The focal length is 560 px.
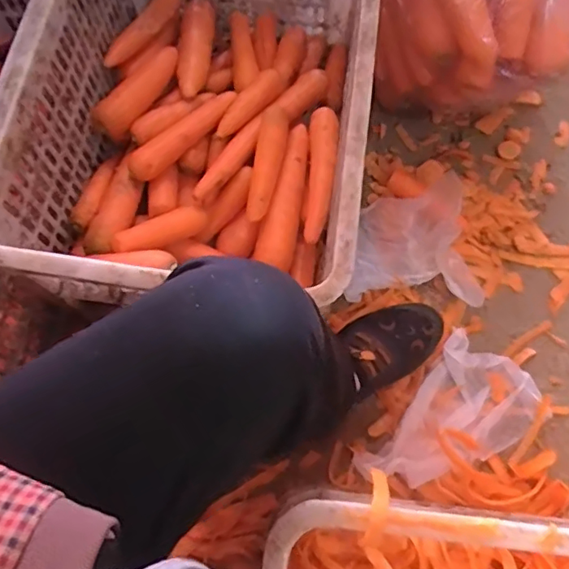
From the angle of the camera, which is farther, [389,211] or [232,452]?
[389,211]

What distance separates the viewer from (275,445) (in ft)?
1.173

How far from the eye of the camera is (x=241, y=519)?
2.199ft

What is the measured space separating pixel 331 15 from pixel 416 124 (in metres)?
0.200

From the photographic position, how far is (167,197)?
2.280 ft

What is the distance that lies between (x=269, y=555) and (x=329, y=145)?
1.497 ft

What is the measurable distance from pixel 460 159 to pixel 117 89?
48.2cm

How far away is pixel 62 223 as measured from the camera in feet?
2.117

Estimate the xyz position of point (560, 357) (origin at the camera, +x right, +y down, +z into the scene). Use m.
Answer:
(0.349, 0.091, 0.727)

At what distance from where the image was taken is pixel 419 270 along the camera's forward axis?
739 millimetres

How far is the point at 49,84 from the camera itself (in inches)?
22.64

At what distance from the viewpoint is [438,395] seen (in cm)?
70.3

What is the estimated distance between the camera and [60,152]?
24.38 inches

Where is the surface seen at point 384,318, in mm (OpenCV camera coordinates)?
(120, 40, 685)

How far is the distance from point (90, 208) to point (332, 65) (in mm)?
401

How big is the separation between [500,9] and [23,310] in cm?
62.4

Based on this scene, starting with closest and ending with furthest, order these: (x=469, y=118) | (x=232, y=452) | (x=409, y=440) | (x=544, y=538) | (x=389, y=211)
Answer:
(x=232, y=452) < (x=544, y=538) < (x=409, y=440) < (x=389, y=211) < (x=469, y=118)

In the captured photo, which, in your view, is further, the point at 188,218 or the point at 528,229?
the point at 528,229

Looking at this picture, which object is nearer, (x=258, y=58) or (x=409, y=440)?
(x=409, y=440)

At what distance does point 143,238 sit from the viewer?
64.0cm

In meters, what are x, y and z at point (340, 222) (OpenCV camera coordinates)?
(0.049, -0.055, 0.486)

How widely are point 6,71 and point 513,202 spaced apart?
648 millimetres

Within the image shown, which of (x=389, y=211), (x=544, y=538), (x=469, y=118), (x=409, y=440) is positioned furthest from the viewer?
(x=469, y=118)
